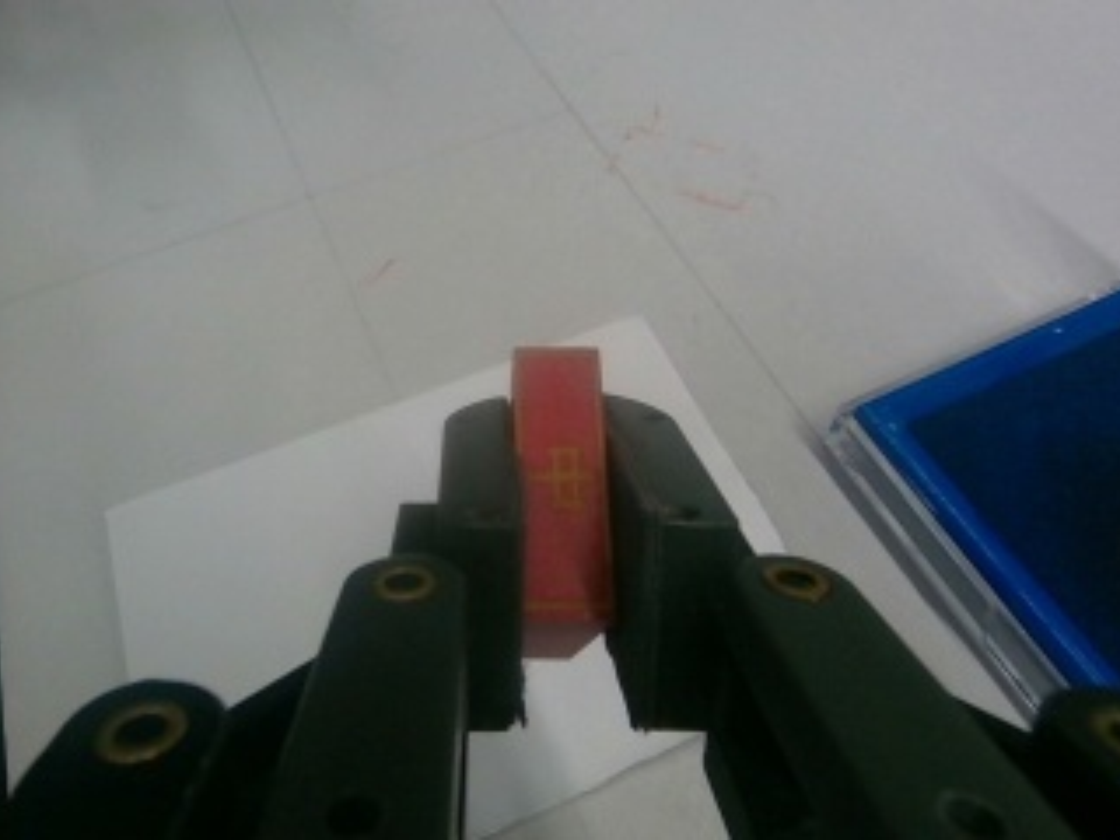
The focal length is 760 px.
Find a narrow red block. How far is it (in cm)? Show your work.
Pixel: (554, 372)
Edges: (554, 346), (572, 657)
Size in pixels = √((572 - 554)² + (657 - 346)²) = 312 px
Actual size ≈ 4.0 cm
Depth = focal length · actual size / size in pixels = 760 · 4.0 / 312 = 9.7 cm
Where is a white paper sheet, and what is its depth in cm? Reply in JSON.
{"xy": [243, 544], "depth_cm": 18.3}
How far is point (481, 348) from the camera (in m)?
0.208
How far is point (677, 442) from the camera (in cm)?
9.3
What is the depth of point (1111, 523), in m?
0.156
